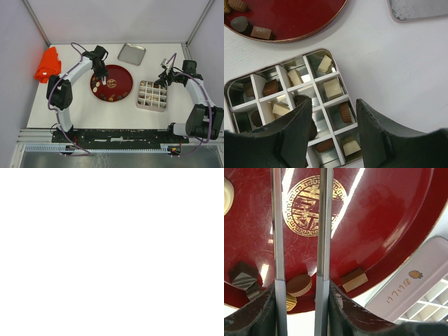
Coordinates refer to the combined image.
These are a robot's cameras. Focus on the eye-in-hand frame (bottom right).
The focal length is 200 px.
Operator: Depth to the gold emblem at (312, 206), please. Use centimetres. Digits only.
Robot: 21.4
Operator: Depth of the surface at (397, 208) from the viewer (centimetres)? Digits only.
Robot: 26.2
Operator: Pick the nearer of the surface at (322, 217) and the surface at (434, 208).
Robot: surface at (322, 217)
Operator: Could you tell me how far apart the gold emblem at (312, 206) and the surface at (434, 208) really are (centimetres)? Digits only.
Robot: 14.9
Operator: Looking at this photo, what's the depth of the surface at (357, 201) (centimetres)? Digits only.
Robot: 23.4
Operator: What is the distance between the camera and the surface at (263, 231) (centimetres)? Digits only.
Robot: 21.0
